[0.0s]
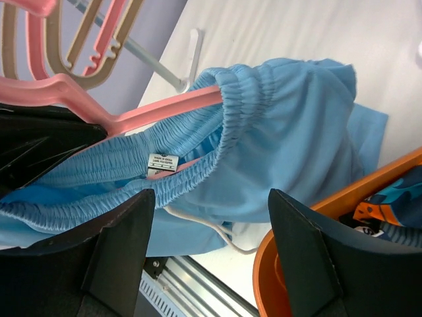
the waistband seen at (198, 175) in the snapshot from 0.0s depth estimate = 23 centimetres
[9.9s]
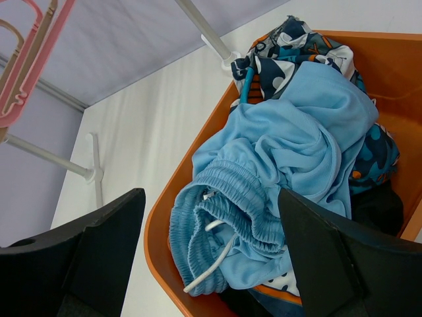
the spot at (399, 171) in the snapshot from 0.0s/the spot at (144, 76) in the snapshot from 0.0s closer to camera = The spot at (399, 171) in the snapshot from 0.0s
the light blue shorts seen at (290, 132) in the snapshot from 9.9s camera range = 28 centimetres
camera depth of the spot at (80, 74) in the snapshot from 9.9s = 90 centimetres
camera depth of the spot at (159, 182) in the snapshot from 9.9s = 63 centimetres
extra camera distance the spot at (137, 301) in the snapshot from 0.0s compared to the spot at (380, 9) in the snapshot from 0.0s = 13 centimetres
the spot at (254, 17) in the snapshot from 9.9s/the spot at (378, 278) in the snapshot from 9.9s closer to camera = The spot at (378, 278) in the snapshot from 9.9s
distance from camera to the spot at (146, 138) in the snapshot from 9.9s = 73 centimetres
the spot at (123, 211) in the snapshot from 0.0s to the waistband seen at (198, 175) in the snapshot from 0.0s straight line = 12 centimetres
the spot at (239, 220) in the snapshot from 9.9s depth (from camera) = 31 centimetres
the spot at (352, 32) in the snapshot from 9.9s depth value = 31 centimetres
